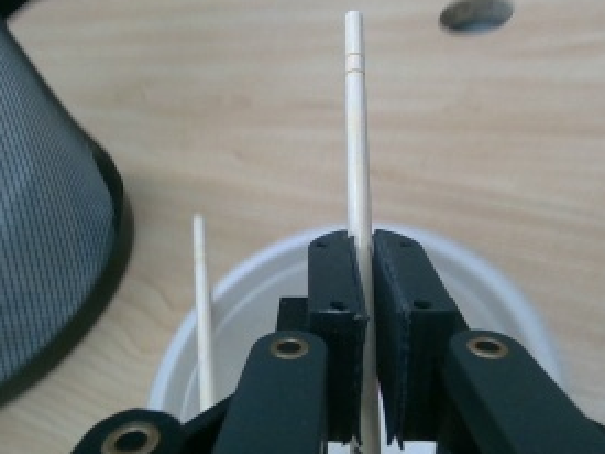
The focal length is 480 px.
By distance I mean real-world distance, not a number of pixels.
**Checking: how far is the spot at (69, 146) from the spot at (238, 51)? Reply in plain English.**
From the spot at (69, 146) to the spot at (238, 51) it is 194 mm.

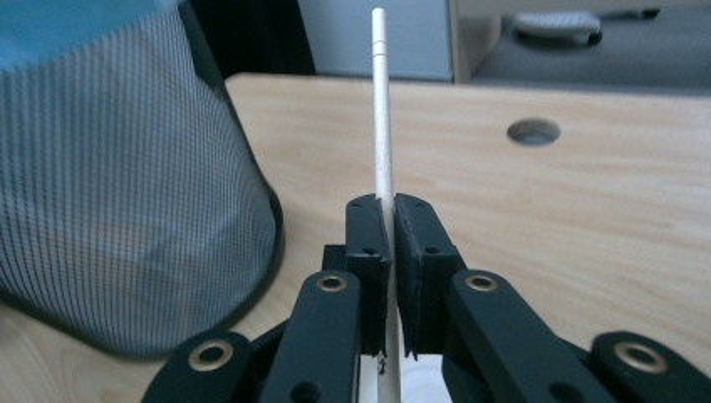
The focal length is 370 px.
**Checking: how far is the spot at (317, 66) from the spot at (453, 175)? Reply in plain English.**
From the spot at (317, 66) to the spot at (453, 175) it is 1763 mm.

